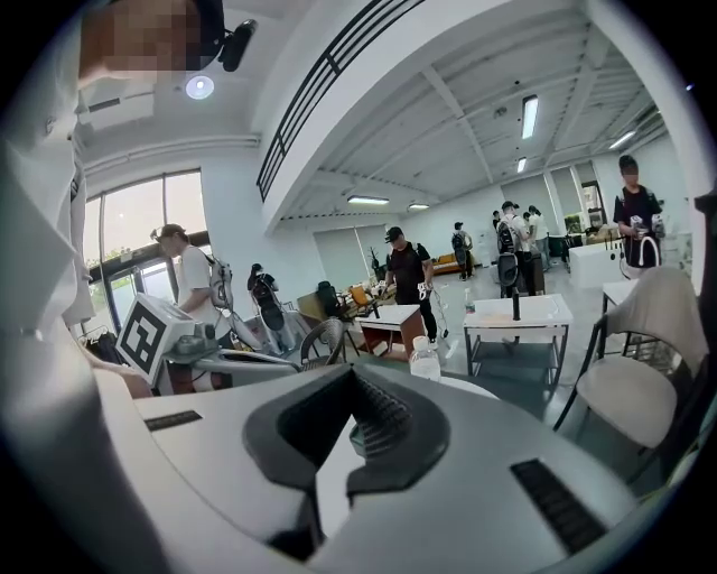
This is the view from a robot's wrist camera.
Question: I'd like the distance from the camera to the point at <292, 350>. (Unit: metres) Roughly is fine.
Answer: 2.8 meters

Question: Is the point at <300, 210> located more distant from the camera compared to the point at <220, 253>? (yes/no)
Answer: Yes

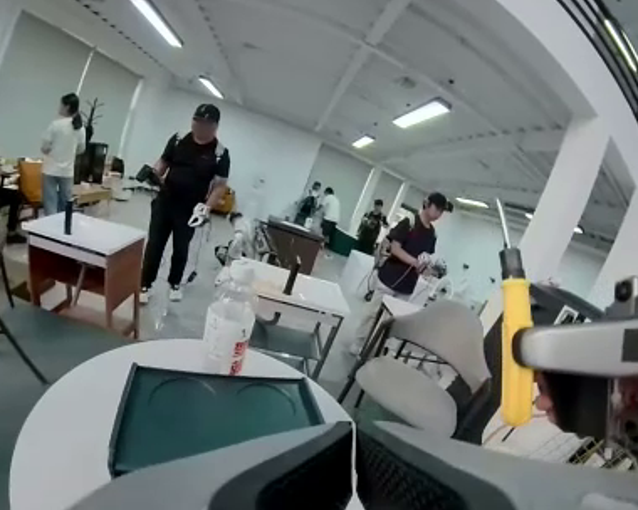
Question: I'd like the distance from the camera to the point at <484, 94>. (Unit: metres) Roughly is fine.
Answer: 2.1 meters

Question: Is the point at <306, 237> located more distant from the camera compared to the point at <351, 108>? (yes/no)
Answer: No

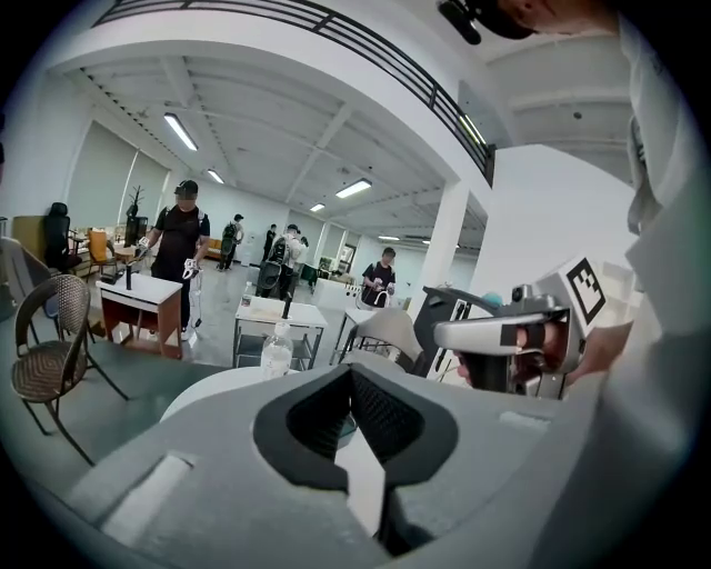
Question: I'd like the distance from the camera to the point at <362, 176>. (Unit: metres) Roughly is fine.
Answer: 2.8 meters

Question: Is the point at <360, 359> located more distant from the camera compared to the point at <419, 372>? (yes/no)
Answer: Yes

